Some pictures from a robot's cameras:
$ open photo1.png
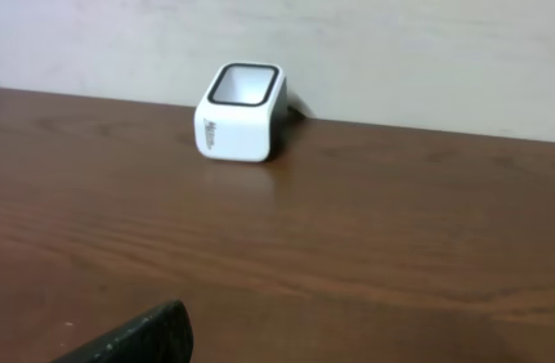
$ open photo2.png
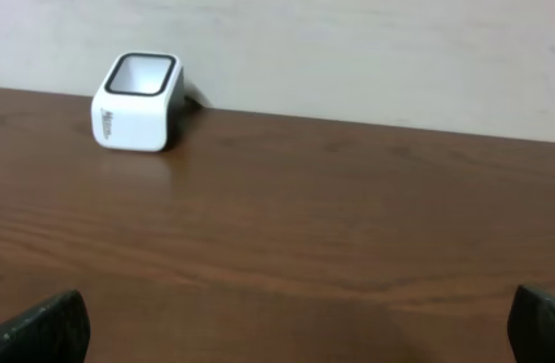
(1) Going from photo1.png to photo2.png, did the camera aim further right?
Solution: Yes
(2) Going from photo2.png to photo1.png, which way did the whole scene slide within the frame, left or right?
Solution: Right
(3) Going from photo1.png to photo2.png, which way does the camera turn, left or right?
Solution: Right
